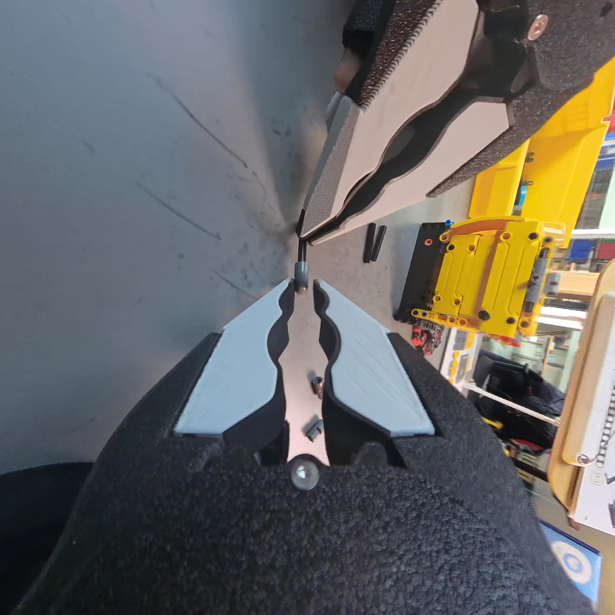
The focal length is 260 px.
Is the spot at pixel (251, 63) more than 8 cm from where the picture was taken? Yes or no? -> Yes.
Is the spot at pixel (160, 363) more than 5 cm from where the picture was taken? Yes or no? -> Yes.
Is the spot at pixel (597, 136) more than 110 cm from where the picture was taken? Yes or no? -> No.
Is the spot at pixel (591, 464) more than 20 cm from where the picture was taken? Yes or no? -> Yes.
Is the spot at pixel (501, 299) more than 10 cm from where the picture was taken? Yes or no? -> Yes.
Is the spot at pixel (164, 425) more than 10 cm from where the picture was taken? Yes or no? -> No.
